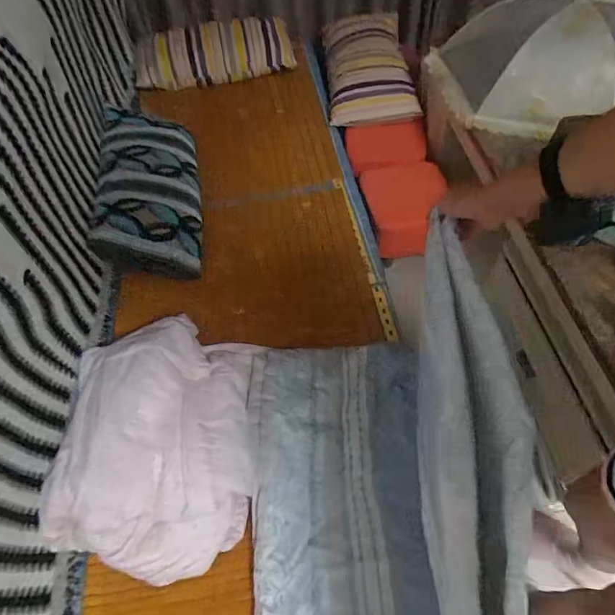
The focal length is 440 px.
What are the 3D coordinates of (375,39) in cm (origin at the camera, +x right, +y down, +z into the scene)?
(24.9, -97.4, 160.0)

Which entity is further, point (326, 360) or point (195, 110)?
point (195, 110)

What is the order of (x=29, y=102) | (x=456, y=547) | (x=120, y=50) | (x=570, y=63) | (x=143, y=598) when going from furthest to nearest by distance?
1. (x=120, y=50)
2. (x=570, y=63)
3. (x=29, y=102)
4. (x=143, y=598)
5. (x=456, y=547)

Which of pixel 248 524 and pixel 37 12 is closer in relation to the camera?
pixel 248 524

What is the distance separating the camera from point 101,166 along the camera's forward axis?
124.6 cm

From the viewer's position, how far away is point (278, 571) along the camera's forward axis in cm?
76.8

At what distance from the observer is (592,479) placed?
0.695 meters

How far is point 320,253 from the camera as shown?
4.147 feet

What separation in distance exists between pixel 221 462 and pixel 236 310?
0.486 m

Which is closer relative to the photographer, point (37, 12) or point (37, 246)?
point (37, 246)

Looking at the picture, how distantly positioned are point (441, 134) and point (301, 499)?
3.470ft

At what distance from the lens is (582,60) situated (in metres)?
1.169

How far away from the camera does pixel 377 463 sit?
933 mm

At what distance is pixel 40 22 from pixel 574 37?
131.3cm

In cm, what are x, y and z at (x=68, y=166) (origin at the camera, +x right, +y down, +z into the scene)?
(-58.1, -34.1, 106.5)

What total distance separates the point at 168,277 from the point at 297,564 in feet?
2.437

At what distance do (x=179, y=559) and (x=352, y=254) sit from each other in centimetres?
85.6

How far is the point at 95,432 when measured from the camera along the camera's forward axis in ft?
2.557

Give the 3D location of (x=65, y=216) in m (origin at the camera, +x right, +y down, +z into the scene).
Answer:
(-0.550, -0.206, 0.997)

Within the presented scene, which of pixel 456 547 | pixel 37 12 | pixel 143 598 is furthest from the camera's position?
pixel 37 12

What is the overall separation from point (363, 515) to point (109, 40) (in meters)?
1.638

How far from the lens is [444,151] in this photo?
1.343 m

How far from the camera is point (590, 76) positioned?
1.197 m
